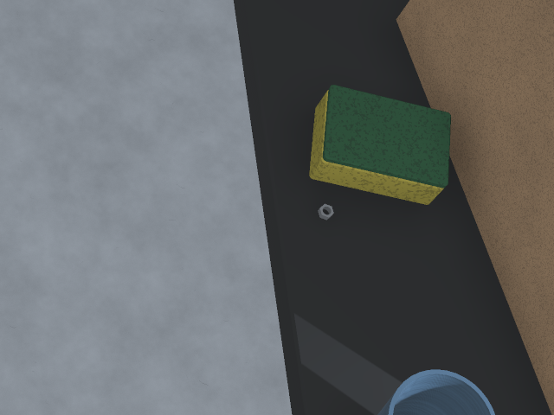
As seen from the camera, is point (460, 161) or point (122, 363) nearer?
point (460, 161)

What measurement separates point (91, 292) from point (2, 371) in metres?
0.16

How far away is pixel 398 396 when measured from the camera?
91.7 cm

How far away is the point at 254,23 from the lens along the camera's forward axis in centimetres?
109.9

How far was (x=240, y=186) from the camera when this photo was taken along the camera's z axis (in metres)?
1.99

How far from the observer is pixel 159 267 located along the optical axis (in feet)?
6.24

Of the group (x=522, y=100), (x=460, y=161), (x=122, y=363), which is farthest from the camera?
(x=122, y=363)

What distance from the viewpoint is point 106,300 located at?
186.1 centimetres

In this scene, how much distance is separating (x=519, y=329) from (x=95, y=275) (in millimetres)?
916

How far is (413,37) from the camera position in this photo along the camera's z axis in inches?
44.15

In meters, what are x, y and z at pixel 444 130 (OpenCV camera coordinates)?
(0.125, -0.057, 1.065)

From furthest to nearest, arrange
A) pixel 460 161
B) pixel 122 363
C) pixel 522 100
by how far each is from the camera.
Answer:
1. pixel 122 363
2. pixel 460 161
3. pixel 522 100

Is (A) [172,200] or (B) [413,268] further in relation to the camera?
(A) [172,200]

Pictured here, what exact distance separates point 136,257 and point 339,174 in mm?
890

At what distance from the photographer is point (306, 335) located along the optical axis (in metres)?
1.00

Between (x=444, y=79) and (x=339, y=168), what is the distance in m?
0.12

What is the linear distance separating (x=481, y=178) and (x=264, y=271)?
903 millimetres

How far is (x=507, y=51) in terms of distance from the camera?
3.296 feet

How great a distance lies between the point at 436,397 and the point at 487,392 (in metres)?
0.10

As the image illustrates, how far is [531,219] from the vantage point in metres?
1.01

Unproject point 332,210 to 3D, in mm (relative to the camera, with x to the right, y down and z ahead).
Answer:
(41, 2, 1046)

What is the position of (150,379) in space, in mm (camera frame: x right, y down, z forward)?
(-163, 222, 1835)
